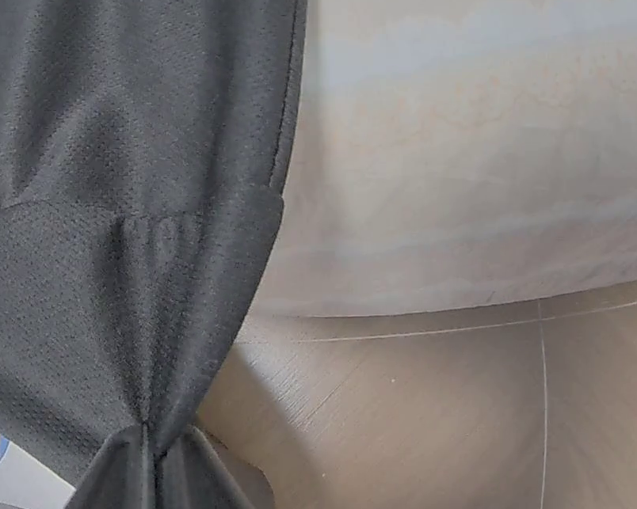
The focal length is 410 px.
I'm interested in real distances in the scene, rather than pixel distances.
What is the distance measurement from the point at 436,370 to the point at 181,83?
0.50m

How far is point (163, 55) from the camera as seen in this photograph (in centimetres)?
12.2

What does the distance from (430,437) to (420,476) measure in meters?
0.05

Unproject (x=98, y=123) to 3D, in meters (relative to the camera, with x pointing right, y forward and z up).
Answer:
(-0.071, 0.119, 0.045)

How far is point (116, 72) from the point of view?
4.82 inches

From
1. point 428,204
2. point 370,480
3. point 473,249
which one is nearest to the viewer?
point 428,204

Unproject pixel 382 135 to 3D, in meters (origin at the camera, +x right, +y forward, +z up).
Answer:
(0.019, 0.120, 0.033)

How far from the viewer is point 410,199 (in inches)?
5.43

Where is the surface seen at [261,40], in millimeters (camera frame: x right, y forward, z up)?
(-14, 117, 65)

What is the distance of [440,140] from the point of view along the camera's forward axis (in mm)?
123

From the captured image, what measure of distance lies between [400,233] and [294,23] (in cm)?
8.0

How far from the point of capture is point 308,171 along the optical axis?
12.7 cm

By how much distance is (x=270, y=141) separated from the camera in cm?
11.6

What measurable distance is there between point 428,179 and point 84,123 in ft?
0.37

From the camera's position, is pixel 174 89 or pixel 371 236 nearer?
pixel 174 89

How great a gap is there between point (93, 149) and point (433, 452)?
530mm

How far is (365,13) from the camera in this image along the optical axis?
11.5 cm

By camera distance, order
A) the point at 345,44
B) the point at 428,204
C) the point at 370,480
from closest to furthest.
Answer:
the point at 345,44 < the point at 428,204 < the point at 370,480

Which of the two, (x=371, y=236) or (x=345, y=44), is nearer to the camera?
(x=345, y=44)

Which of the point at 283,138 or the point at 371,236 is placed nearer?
the point at 283,138

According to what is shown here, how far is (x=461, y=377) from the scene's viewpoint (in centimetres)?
53.0

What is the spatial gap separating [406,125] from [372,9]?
1.39 inches

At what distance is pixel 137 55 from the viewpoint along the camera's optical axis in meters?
0.12
